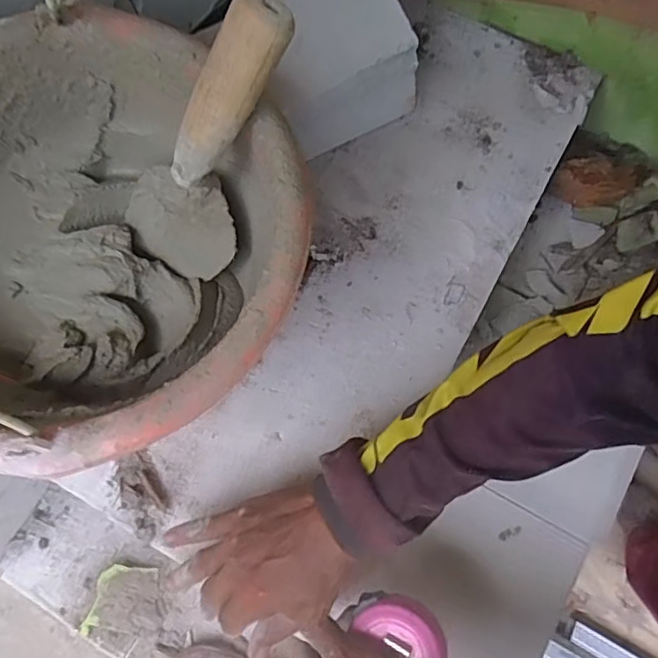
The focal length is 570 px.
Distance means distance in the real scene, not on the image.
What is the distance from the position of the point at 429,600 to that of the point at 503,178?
1.391ft

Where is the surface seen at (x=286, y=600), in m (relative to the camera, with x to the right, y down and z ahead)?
(-0.028, 0.183, 0.388)

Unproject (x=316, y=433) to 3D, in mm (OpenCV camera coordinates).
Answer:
(-11, 91, 494)

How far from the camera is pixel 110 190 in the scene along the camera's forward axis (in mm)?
448

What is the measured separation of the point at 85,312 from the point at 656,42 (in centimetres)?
54.5

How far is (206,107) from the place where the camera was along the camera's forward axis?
0.321 m

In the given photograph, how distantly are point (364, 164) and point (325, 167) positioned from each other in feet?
0.124

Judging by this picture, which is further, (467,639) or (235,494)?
(467,639)

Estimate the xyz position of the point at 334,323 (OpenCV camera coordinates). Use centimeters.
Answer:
(0.6, -0.5, 51.6)

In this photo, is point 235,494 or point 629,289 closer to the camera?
point 629,289

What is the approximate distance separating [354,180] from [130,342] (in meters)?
0.258

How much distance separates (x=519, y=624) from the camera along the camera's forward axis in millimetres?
560

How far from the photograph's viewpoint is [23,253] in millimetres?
432

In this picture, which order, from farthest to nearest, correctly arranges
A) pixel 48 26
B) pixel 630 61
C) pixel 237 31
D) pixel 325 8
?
1. pixel 630 61
2. pixel 325 8
3. pixel 48 26
4. pixel 237 31

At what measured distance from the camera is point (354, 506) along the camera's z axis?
0.374m

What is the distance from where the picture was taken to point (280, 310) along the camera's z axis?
326 mm

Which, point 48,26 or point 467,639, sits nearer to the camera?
point 48,26

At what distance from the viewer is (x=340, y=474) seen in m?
0.385

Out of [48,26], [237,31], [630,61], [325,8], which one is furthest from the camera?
[630,61]

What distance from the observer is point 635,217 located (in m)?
0.604

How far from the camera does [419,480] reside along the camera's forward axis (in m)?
0.369

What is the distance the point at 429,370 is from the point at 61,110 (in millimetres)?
357

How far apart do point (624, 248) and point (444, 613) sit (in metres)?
0.425
